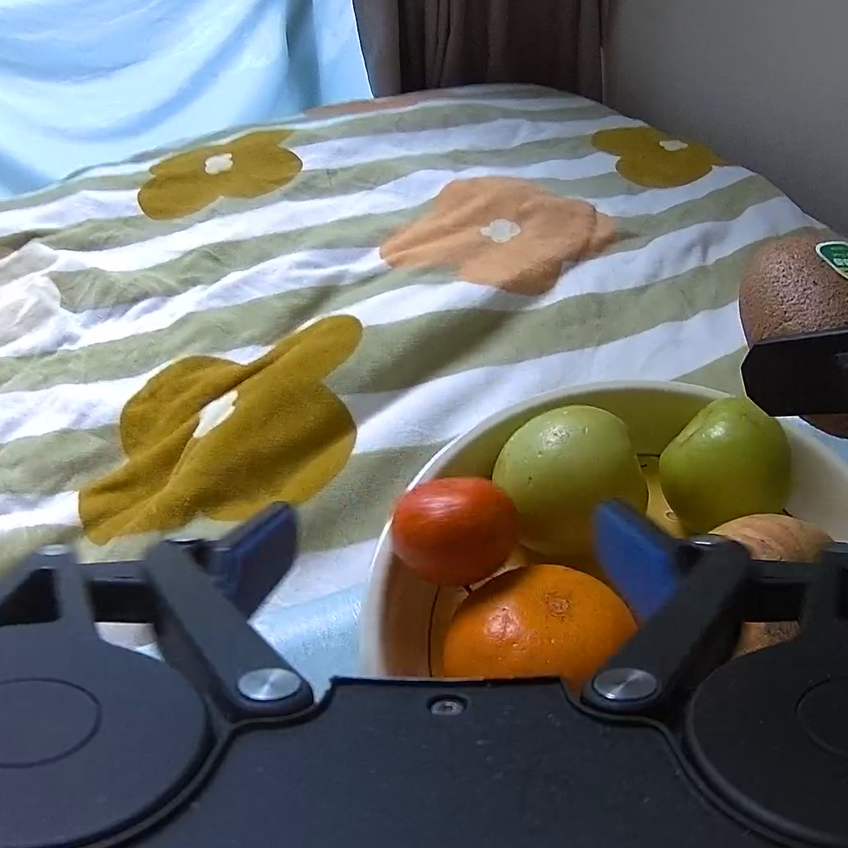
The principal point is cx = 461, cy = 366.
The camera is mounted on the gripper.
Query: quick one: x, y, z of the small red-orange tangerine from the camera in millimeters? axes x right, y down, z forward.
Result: (3, 45, 171)
